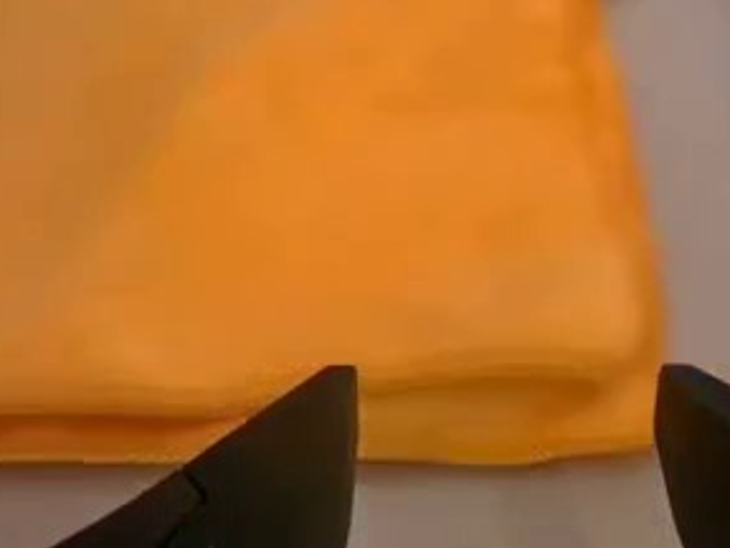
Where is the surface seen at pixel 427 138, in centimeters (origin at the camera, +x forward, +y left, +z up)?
(22.1, -1.7, 3.7)

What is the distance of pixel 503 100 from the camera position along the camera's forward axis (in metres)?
0.23

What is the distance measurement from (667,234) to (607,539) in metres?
0.09

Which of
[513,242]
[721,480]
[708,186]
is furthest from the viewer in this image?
[708,186]

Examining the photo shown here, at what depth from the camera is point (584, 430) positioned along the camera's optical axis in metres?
0.18

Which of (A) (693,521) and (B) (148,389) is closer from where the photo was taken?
(A) (693,521)

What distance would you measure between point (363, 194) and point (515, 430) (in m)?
0.07

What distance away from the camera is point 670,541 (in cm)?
17.2

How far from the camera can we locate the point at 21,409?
0.18 meters

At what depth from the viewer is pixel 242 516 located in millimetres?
68

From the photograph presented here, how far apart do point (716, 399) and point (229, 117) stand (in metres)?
0.16

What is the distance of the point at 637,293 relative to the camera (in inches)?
7.54

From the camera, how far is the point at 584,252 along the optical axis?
0.652 feet

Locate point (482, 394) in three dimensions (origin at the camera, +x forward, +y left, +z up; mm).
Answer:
(182, -27, -27)

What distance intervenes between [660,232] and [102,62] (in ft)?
0.54

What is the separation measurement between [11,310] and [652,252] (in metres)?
0.15

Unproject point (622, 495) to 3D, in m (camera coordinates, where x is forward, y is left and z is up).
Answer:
(0.178, -0.057, -0.049)

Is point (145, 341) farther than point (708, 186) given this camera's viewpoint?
No

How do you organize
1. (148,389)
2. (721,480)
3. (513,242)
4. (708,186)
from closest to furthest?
(721,480) < (148,389) < (513,242) < (708,186)

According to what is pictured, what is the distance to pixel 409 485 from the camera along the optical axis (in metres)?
0.18

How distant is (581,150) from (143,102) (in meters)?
0.12

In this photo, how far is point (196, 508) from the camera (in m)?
0.07

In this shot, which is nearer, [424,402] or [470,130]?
[424,402]
